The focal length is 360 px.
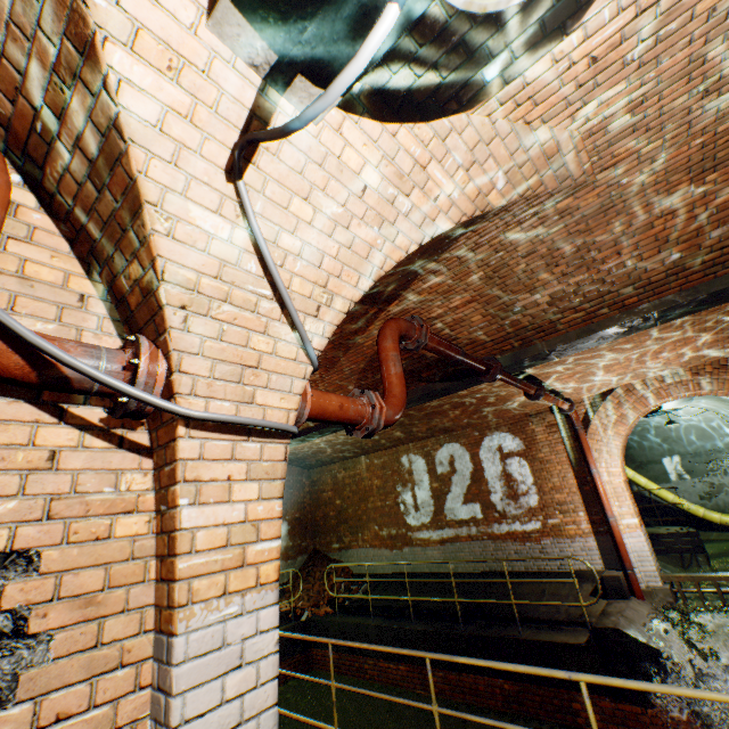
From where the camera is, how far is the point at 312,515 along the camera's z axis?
1434 centimetres

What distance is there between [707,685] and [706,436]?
12127 mm

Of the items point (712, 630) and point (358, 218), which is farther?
point (712, 630)

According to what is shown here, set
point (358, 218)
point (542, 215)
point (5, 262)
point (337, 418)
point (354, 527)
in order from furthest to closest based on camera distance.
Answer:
point (354, 527) > point (542, 215) > point (337, 418) > point (358, 218) > point (5, 262)

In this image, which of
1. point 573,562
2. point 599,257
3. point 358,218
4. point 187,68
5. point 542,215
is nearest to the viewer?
point 187,68

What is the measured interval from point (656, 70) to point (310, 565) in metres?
14.6

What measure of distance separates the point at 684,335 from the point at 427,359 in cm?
499

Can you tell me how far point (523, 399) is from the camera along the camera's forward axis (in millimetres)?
9148

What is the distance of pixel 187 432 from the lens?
1.60 m

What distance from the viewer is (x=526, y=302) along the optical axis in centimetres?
449

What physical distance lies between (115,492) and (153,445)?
24 centimetres

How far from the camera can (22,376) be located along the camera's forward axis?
53.2 inches

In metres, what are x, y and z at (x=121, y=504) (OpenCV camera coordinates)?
(-1.04, 0.60, 1.56)

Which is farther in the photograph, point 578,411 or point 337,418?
point 578,411

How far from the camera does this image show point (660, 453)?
50.4 feet

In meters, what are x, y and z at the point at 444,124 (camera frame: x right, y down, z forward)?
(0.47, -1.41, 2.14)

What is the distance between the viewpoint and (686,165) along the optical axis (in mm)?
2949

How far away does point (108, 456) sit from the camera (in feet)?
5.22

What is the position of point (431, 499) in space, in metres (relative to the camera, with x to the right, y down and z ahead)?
(2.04, 4.13, 11.14)

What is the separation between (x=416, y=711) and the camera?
7.91 meters

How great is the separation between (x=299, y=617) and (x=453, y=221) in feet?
38.4

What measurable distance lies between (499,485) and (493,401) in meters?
2.47

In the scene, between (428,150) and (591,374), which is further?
(591,374)
